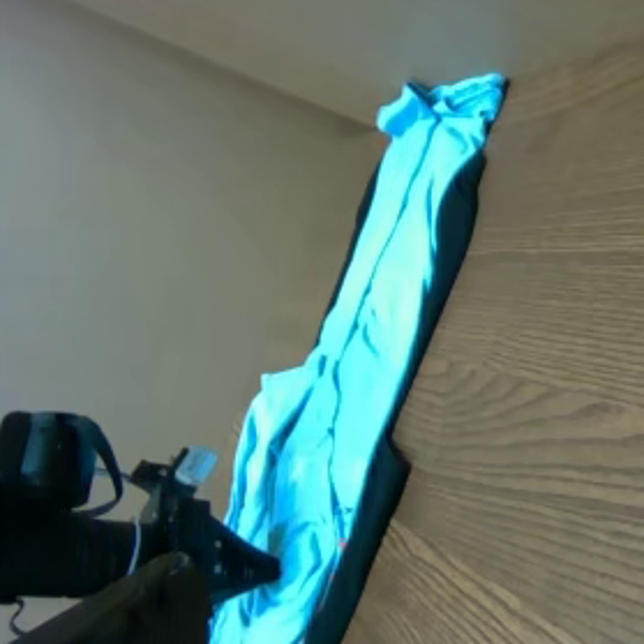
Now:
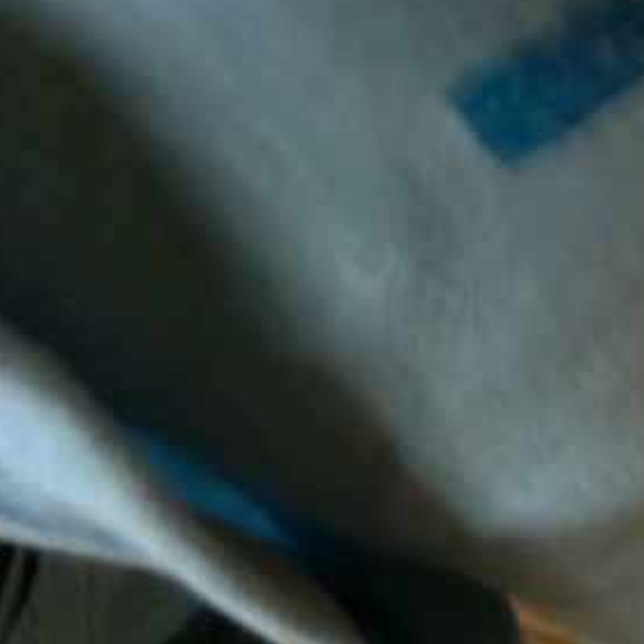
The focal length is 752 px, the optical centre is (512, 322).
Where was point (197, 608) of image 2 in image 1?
on the gripper
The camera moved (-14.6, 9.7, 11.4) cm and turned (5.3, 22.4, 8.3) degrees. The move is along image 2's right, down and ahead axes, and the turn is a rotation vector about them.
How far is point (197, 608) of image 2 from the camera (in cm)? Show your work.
In image 1: it moves with the camera, so can't triangulate
Depth by eye: about 7.6 cm
